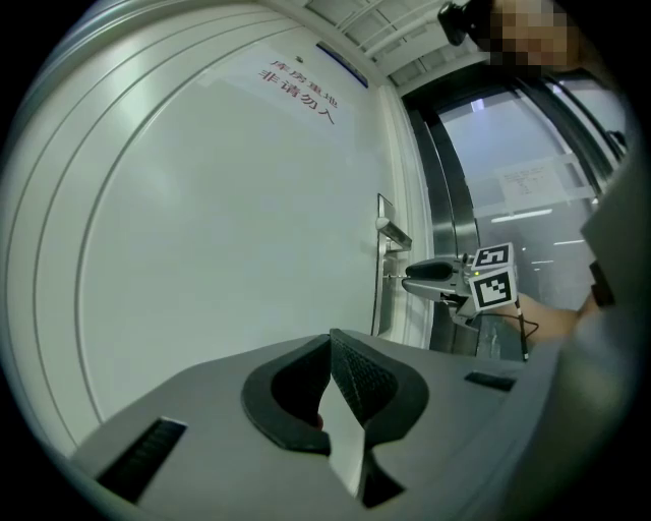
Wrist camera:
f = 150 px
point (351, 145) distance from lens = 30.5 cm
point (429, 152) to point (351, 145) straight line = 69.3 cm
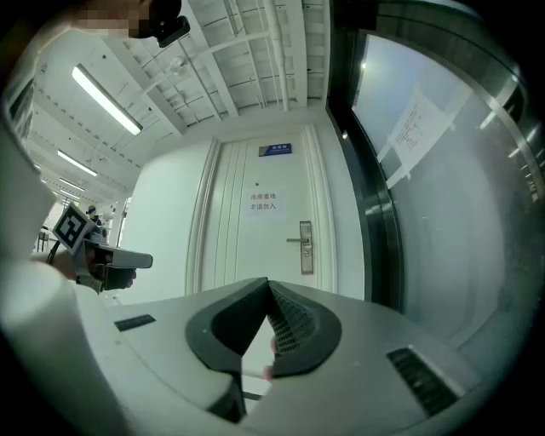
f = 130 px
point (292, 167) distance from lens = 98.2 cm
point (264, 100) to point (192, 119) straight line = 104.8 cm
